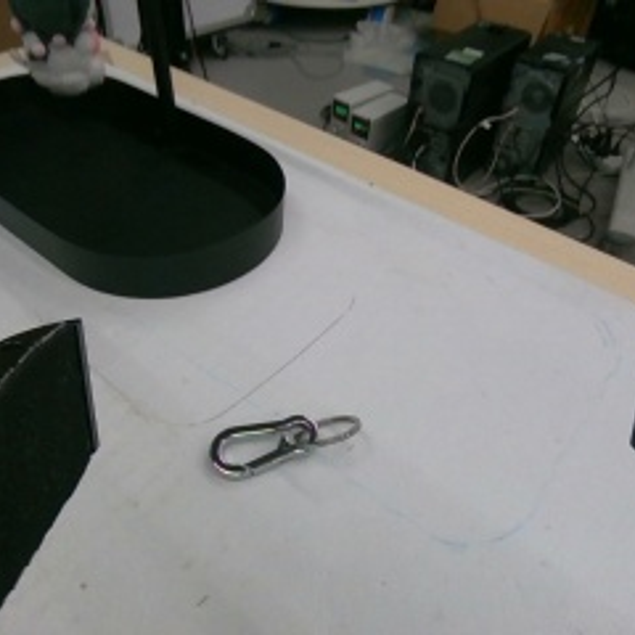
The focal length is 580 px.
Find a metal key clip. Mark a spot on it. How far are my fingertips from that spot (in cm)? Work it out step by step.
Where the fingertips would meet: at (346, 360), depth ≈ 11.2 cm
Metal key clip: at (300, 429), depth ≈ 25.8 cm
Ahead = object depth - fingertip depth = 25.8 - 11.2 = 14.6 cm
Right of the fingertips ≈ -0.9 cm
Down from the fingertips ≈ 4.2 cm
Straight-line distance = √(ahead² + right² + down²) = √(14.6² + (-0.9)² + 4.2²) = 15.2 cm
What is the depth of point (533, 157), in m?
1.635
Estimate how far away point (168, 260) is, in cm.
30.9
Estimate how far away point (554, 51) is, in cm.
155.8
